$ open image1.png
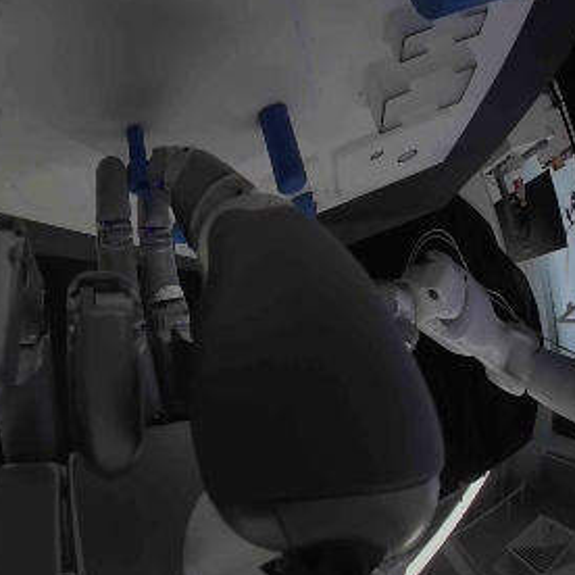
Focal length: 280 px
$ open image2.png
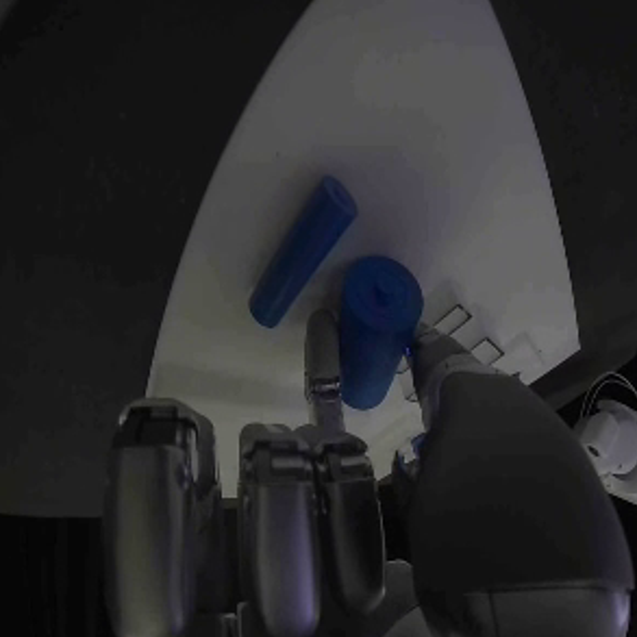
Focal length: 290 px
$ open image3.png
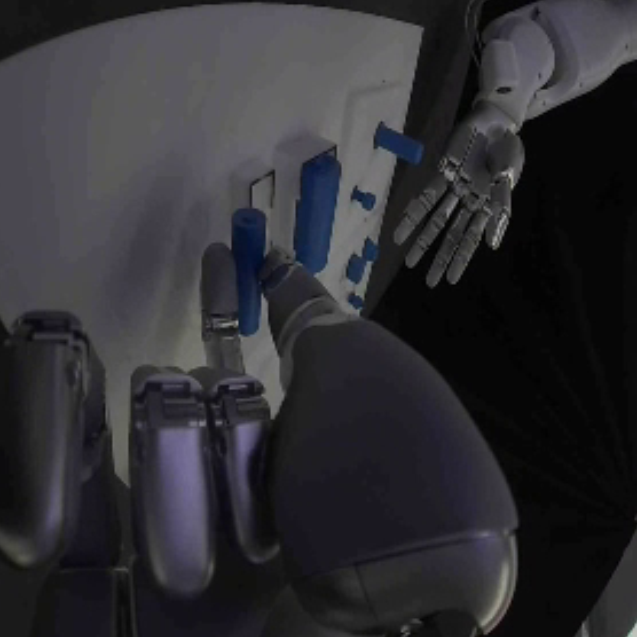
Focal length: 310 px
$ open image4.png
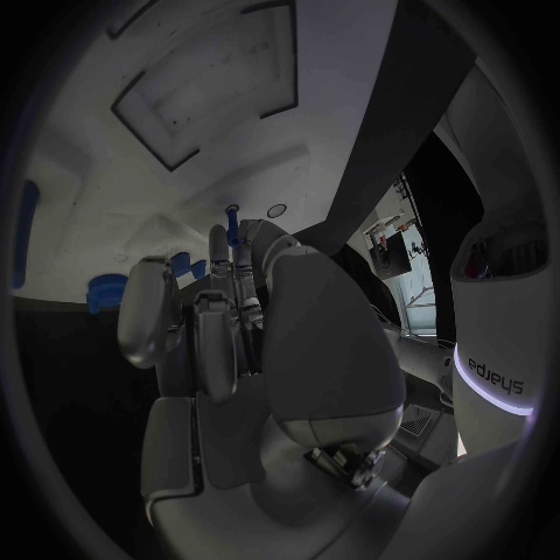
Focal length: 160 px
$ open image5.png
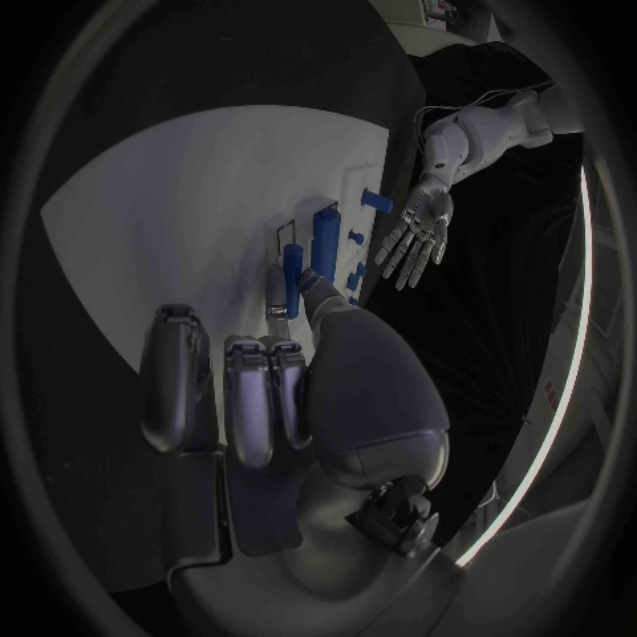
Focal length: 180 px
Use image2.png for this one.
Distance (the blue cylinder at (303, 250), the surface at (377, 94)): 4.5 cm
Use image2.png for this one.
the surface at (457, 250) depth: 12.8 cm
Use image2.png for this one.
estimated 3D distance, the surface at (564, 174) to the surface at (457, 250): 6.3 cm
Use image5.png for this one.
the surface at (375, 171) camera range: 25.6 cm
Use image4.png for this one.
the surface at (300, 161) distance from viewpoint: 11.0 cm
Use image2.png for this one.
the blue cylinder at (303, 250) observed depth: 9.7 cm
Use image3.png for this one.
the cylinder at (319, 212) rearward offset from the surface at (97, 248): 8.2 cm
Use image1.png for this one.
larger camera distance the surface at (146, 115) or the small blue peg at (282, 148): The small blue peg at (282, 148)
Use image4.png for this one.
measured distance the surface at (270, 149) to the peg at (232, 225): 5.9 cm
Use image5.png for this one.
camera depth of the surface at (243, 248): 11.7 cm
